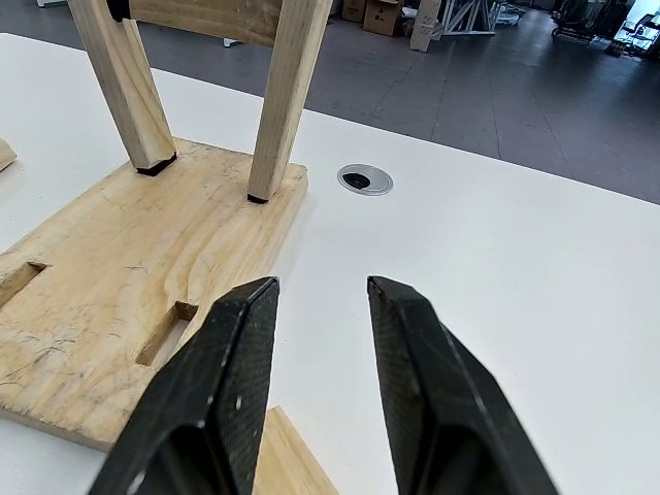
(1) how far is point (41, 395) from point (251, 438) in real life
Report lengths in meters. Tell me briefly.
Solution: The distance separating point (251, 438) and point (41, 395) is roughly 0.114 m.
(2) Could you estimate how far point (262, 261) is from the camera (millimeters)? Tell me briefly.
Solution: The range from the camera to point (262, 261) is 198 mm.
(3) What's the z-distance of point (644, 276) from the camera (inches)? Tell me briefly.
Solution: Relative to the camera, point (644, 276) sits at a depth of 10.5 in.
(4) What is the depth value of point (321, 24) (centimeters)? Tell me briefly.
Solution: From the viewpoint of this photo, point (321, 24) is 17.4 cm away.
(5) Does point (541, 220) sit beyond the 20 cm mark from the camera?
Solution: yes
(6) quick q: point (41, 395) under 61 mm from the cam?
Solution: no
